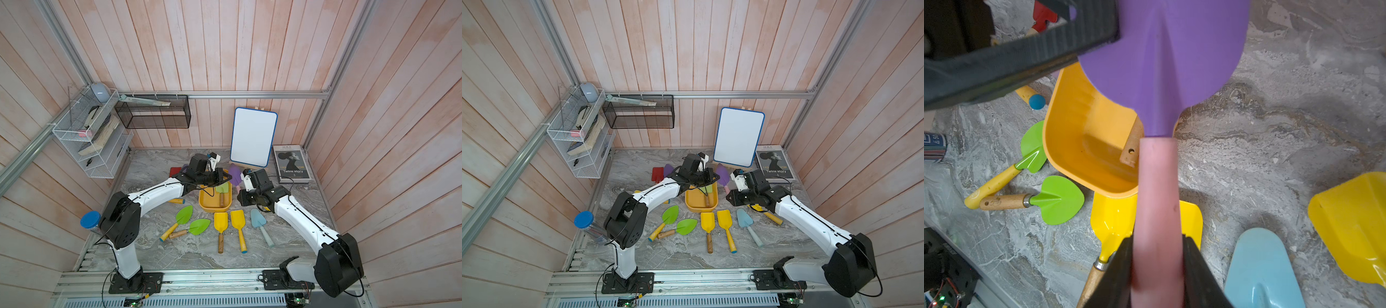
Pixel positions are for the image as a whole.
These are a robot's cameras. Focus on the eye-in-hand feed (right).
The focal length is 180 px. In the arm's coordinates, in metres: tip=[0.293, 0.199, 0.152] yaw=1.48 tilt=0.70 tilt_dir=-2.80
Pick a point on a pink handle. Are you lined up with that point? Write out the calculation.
Pink handle: at (1157, 202)
Where the gripper would land if lowered vertically: (1159, 246)
Error right in the picture ≈ 0.007 m
Error up in the picture ≈ 0.025 m
Picture right, in the arm's axes = (cos(yaw), sin(yaw)) = (cos(1.48), sin(1.48)) = (0.091, 0.996)
Picture up, in the arm's axes = (-sin(yaw), cos(yaw)) = (-0.996, 0.091)
Move = error right × picture right + error up × picture up = 0.007 × (0.091, 0.996) + 0.025 × (-0.996, 0.091) = (-0.024, 0.009) m
New position = tip + move = (0.293, 0.199) + (-0.024, 0.009) = (0.269, 0.208) m
Length of the move = √((-0.024)² + 0.009²) = 0.026 m
Lined up (within 0.02 m)? 0.026 ≥ 0.02, so no
